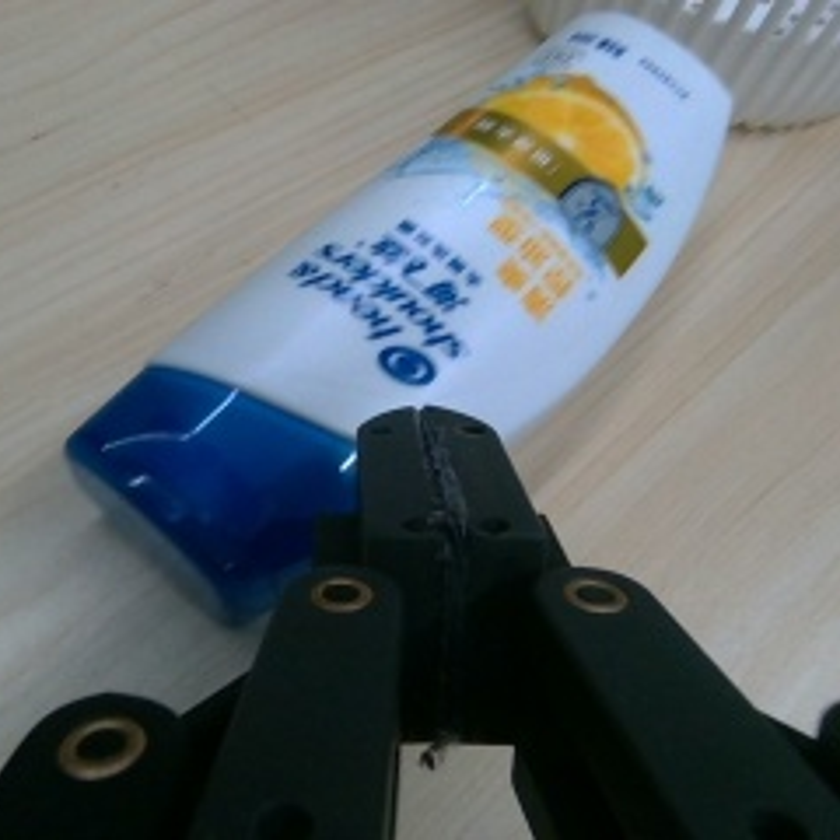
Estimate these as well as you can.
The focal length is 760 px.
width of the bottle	0.054 m
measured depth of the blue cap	0.120 m
